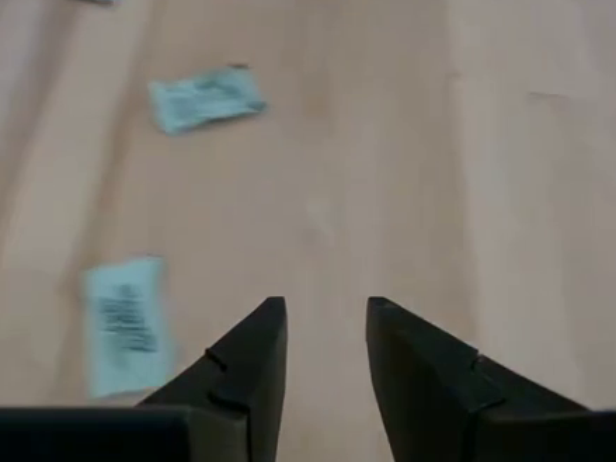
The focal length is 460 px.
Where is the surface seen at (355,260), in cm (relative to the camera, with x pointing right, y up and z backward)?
(2.3, -1.5, -22.8)

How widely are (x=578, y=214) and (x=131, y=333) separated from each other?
0.241 m

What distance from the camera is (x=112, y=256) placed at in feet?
0.692

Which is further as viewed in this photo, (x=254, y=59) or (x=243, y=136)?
(x=254, y=59)

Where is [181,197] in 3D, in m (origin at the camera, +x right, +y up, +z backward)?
(-0.065, 0.017, -0.228)

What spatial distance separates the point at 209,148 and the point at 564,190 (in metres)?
0.198

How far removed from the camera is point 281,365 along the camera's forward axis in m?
0.089

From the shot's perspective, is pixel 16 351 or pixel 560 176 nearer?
pixel 16 351

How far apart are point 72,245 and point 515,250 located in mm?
223

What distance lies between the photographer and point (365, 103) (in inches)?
10.56

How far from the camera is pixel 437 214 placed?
0.245 metres

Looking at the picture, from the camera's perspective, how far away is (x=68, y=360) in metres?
0.190

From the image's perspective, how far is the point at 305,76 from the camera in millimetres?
271

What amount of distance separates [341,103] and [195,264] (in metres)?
0.127

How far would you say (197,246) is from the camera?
21.9 centimetres

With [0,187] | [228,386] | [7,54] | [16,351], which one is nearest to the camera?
[228,386]

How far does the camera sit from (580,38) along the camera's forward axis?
0.314 metres
